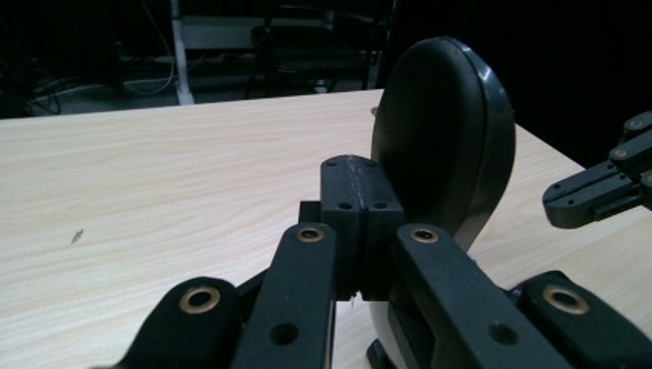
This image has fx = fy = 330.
Give me the depth of the spot at pixel <151, 308>.
0.262 meters.
Along the viewing direction, how far away is the spot at pixel <388, 73>?
1.723 meters.
Order the spot at pixel <234, 174> and the spot at pixel <571, 351> by distance to the camera: which is closest?
The spot at pixel <571, 351>.
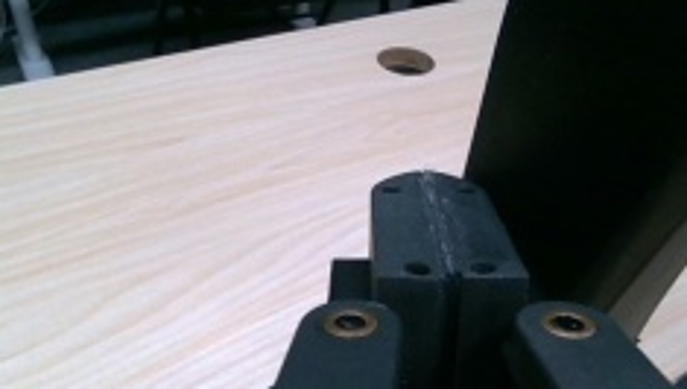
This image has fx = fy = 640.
Give me the depth of the spot at pixel <103, 1>.
2.005 meters.
Along the viewing direction, how far away is the spot at pixel <670, 59>?
0.091 meters.
Order the spot at pixel <463, 127> and the spot at pixel <431, 13> by distance to the camera: which is closest?
The spot at pixel <463, 127>.
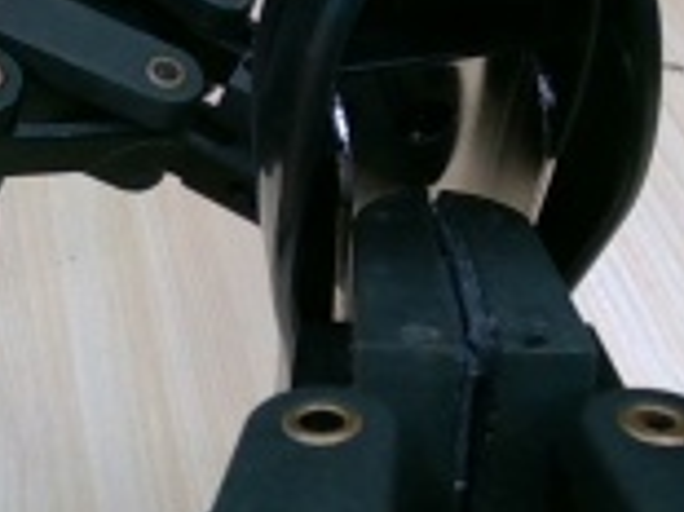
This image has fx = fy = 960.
Give me the depth of the spot at pixel <659, 368>.
0.338 meters.
Along the viewing direction, how far away is the spot at pixel <620, 342>?
0.344 meters.
Order the spot at pixel <408, 50> and the spot at pixel <319, 395> by distance to the camera: which is closest?
The spot at pixel <319, 395>.
